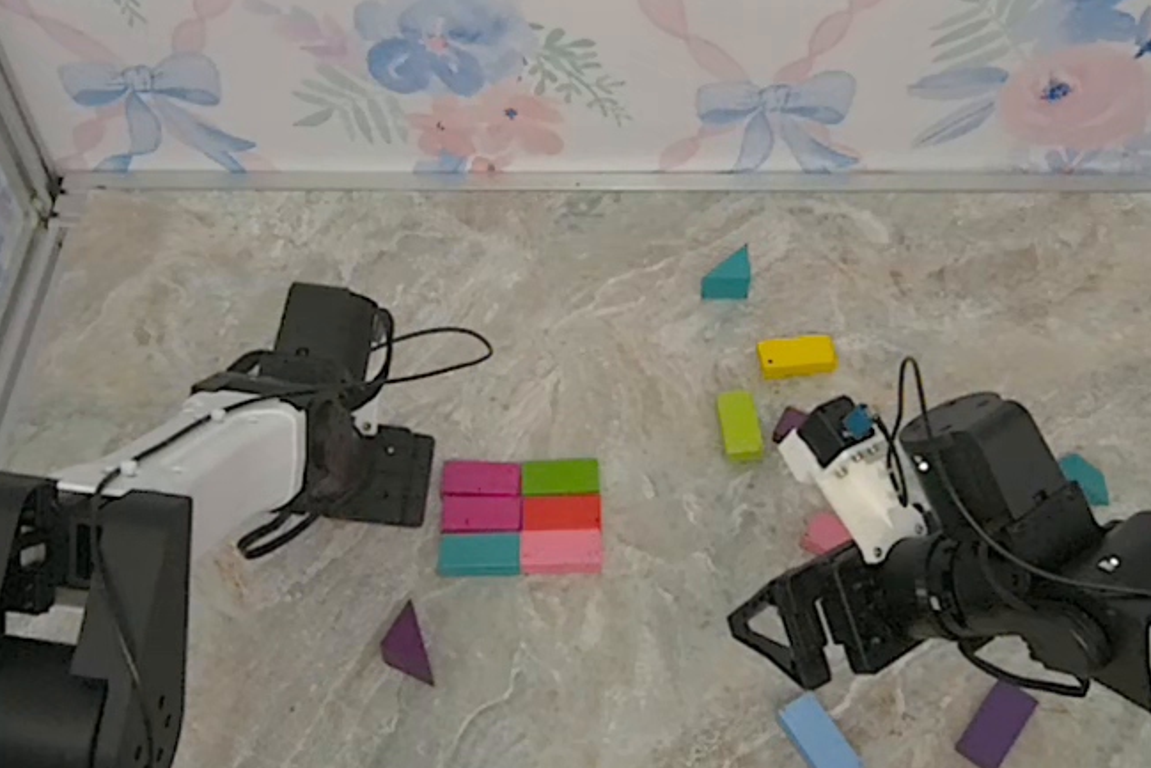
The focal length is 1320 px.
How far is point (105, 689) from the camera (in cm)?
50.4
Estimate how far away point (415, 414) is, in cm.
107.3
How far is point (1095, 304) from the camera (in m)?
1.149
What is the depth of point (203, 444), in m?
0.636
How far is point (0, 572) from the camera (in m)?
0.518
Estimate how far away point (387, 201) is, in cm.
121.9
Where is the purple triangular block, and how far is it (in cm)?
(403, 646), 92.3 cm
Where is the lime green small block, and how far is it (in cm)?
(740, 415), 106.3 cm
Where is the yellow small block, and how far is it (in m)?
(781, 360), 1.098 m
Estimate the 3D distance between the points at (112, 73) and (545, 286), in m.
0.431
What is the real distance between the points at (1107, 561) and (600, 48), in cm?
68.9
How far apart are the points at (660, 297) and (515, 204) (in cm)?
17.1
